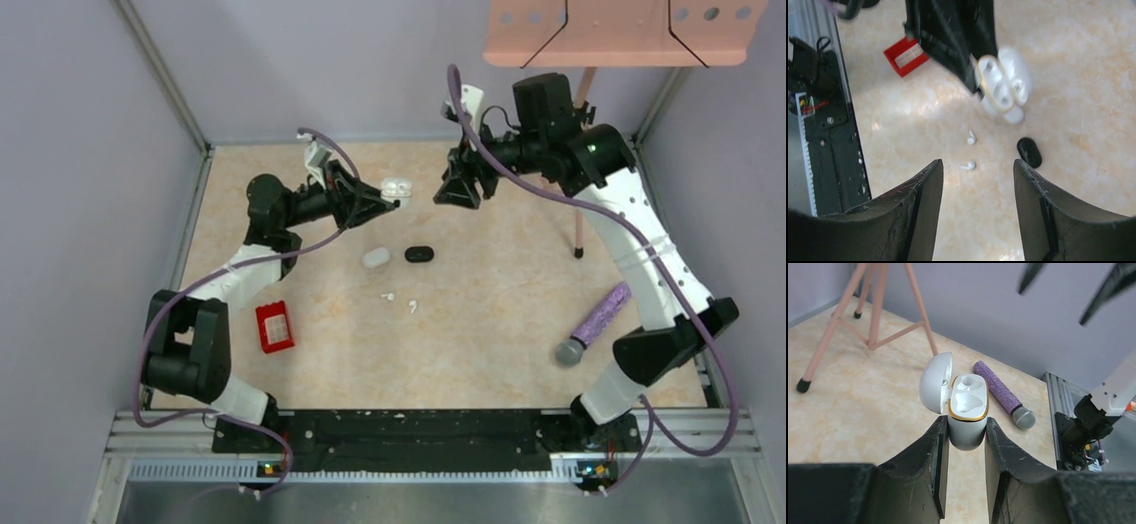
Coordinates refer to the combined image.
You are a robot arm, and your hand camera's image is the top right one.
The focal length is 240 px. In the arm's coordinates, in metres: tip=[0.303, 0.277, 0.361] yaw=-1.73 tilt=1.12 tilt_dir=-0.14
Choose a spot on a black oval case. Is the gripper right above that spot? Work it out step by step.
Black oval case: pixel (1029, 152)
Where the gripper would land: (989, 184)
Gap right in the image ≈ 0.080 m
Gap up in the image ≈ 0.062 m
Image right, in the arm's axes = (cos(yaw), sin(yaw)) = (cos(-1.73), sin(-1.73)) = (-0.159, -0.987)
Image up, in the arm's axes = (-sin(yaw), cos(yaw)) = (0.987, -0.159)
Move = gap right × image right + gap up × image up = 0.080 × (-0.159, -0.987) + 0.062 × (0.987, -0.159) = (0.048, -0.089) m
New position = tip + move = (0.303, 0.277) + (0.048, -0.089) = (0.351, 0.188) m
Length of the move = √(0.048² + (-0.089)²) = 0.101 m
Lined up (within 0.02 m)? 0.101 ≥ 0.02, so no
